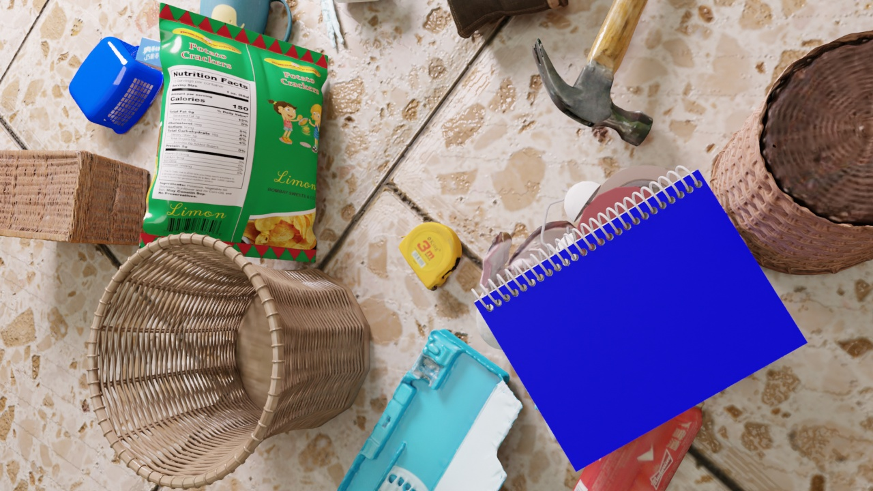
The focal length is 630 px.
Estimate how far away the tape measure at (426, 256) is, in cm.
66.9
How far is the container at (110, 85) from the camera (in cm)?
86.1
